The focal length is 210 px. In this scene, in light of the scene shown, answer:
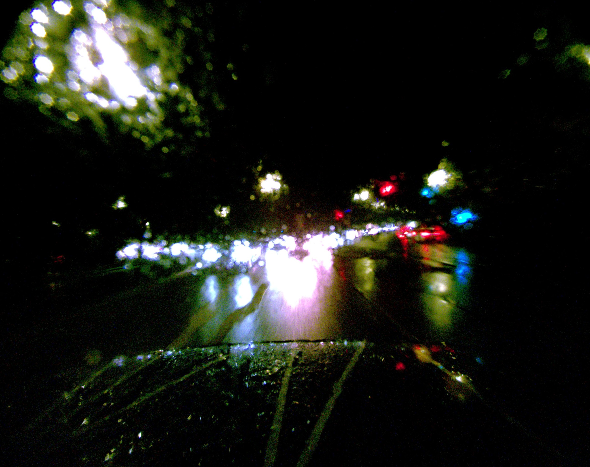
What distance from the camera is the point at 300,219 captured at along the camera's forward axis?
47.6 meters

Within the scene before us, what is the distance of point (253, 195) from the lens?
7555cm

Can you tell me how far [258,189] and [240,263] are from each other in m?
72.7

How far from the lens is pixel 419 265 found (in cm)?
941

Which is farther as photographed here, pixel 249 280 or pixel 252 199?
pixel 252 199

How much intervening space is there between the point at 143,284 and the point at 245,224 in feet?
193

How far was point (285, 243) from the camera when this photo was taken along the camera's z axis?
2258 centimetres

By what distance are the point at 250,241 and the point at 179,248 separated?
76.2ft

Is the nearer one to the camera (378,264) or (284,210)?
(378,264)

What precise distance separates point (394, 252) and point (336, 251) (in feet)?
16.2

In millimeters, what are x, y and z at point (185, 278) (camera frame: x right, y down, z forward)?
(-4528, 1732, 8484)

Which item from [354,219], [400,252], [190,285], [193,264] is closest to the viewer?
[190,285]

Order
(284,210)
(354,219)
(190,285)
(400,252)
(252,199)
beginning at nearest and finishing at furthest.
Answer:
(190,285), (400,252), (354,219), (284,210), (252,199)

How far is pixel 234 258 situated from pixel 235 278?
4.09 ft

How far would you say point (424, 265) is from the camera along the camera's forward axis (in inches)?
371

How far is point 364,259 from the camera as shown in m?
12.3

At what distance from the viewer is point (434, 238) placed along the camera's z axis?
20535 millimetres

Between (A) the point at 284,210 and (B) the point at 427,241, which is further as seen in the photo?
(A) the point at 284,210

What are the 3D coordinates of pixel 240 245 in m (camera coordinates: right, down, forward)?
(-2.42, 0.44, 9.11)

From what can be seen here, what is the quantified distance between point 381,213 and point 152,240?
2720 inches

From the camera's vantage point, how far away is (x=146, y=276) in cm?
844

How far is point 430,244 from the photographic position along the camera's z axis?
20.9m

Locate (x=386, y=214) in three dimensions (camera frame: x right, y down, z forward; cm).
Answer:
(528, -122, 1214)
